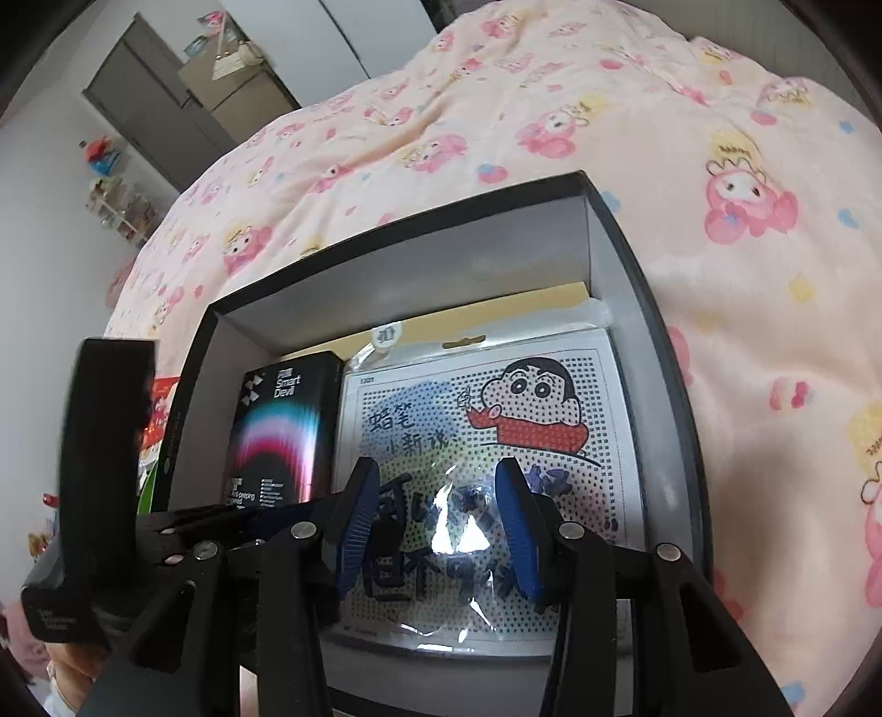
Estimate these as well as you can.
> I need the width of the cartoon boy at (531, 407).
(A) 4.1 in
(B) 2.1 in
(B)
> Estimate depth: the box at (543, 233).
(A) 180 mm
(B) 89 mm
(A)
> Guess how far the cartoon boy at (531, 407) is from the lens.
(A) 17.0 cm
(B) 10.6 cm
(A)
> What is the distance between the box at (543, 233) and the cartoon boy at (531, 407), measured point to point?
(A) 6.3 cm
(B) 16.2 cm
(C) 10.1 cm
(C)
